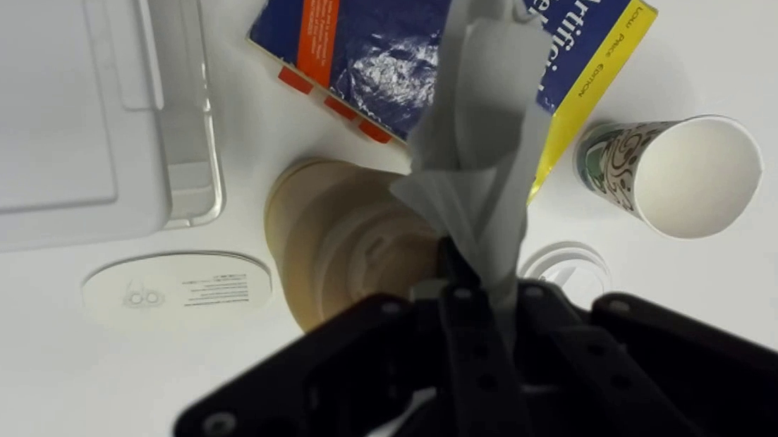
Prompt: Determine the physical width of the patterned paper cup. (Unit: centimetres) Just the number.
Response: 7.7

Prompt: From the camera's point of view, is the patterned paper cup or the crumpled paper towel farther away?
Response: patterned paper cup

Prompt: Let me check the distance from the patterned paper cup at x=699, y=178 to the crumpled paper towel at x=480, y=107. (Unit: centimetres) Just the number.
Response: 28.5

